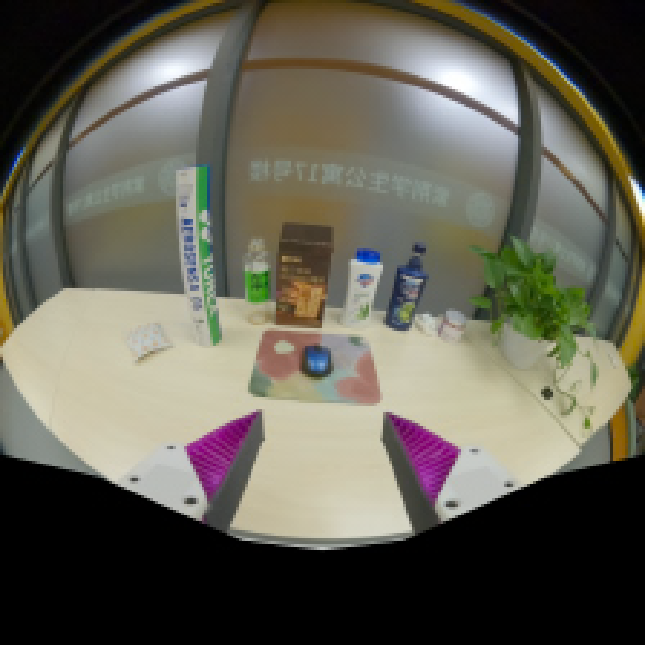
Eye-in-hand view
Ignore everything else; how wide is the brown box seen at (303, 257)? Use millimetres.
109

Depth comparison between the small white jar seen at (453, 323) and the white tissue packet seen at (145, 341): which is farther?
small white jar

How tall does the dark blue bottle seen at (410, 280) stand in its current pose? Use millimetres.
178

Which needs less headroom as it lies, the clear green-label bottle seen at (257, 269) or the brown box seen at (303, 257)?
clear green-label bottle

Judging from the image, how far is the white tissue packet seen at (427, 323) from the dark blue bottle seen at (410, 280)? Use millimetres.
159

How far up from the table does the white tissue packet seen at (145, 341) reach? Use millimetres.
27

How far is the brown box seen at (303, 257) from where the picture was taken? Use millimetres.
529

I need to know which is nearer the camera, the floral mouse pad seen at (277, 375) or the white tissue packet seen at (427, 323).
floral mouse pad

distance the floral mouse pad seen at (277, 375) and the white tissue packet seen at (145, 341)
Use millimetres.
329

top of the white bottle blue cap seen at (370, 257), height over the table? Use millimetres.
204

